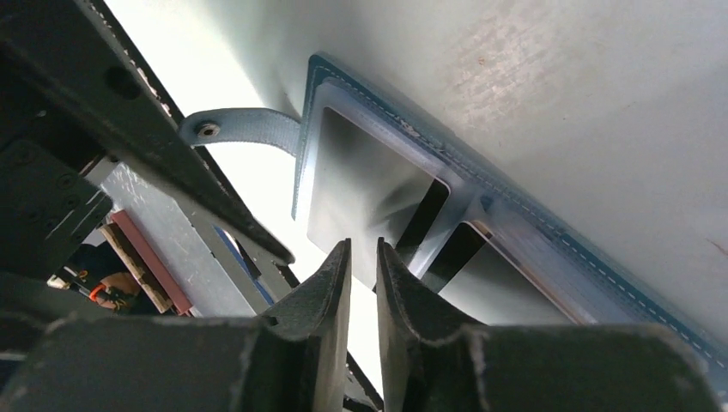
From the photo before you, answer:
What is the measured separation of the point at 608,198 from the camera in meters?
0.094

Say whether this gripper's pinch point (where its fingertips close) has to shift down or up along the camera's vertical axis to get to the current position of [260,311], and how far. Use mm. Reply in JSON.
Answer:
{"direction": "down", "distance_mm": 84}

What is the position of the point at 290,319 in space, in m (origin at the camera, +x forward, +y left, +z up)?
(0.074, 0.015, -0.023)

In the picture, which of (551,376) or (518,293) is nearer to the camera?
(551,376)

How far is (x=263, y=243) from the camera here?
0.438 ft

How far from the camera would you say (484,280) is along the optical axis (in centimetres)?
11.6

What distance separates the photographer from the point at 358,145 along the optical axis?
5.20 inches

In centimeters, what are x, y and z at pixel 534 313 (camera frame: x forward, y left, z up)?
(10.8, -4.9, -3.2)

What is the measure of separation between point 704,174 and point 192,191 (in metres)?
0.135

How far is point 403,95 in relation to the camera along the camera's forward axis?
12.0cm

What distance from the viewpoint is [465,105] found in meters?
0.107

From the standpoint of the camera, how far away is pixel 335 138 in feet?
0.455

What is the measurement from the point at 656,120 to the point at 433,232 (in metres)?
0.069

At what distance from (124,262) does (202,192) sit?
56.8 cm

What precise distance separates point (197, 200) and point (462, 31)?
95 millimetres

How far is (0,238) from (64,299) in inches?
1.20

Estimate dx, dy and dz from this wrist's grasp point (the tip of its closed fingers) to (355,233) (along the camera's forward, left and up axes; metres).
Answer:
(0.014, 0.003, 0.005)

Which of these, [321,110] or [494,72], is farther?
[321,110]

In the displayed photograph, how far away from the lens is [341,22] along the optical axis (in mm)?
121

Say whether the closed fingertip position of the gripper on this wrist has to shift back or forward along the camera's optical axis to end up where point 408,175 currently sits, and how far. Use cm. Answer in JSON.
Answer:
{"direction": "back", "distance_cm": 2.6}

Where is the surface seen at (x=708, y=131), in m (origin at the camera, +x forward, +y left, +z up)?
(0.074, -0.069, 0.015)

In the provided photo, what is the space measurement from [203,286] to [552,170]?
486mm

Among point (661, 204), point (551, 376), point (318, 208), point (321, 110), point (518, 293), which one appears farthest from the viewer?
point (318, 208)

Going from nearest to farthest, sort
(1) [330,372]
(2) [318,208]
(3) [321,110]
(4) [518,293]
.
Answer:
(1) [330,372]
(4) [518,293]
(3) [321,110]
(2) [318,208]

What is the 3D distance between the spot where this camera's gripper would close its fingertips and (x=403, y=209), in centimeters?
2.7

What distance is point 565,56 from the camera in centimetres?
8.4

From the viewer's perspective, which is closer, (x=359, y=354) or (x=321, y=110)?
(x=321, y=110)
